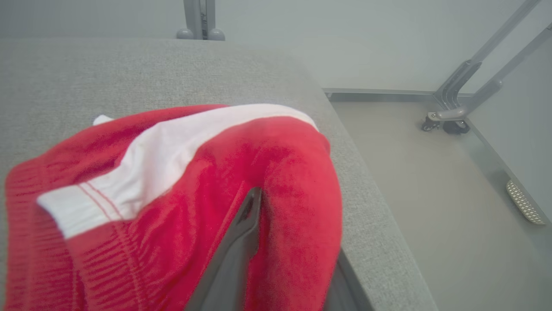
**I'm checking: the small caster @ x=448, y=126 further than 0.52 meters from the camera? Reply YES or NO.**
YES.

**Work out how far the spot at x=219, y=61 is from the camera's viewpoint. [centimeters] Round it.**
About 25 centimeters.

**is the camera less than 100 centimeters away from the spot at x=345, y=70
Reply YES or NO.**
YES.

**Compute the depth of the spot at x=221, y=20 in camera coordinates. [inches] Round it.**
About 20 inches.

